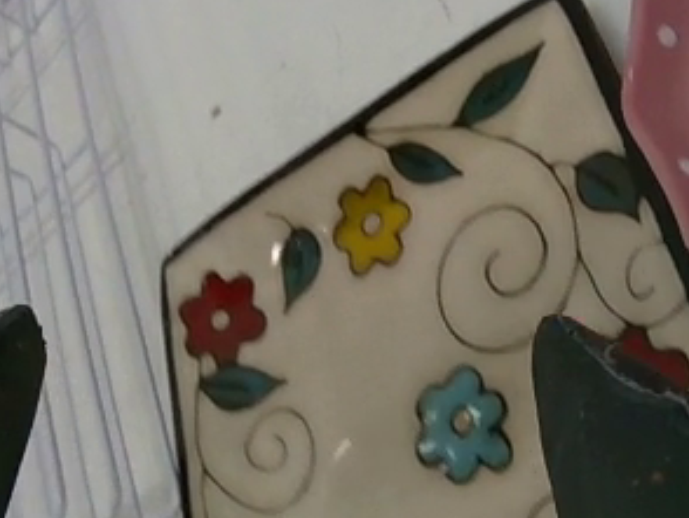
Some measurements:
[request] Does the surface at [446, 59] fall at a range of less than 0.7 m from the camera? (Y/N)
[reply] Y
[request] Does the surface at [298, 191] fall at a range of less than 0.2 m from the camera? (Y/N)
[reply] N
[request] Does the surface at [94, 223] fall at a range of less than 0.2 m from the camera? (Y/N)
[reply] N
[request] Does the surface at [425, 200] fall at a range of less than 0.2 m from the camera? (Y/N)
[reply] N
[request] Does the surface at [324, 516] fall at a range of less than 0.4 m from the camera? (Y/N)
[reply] Y
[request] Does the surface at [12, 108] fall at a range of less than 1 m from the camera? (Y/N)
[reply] Y
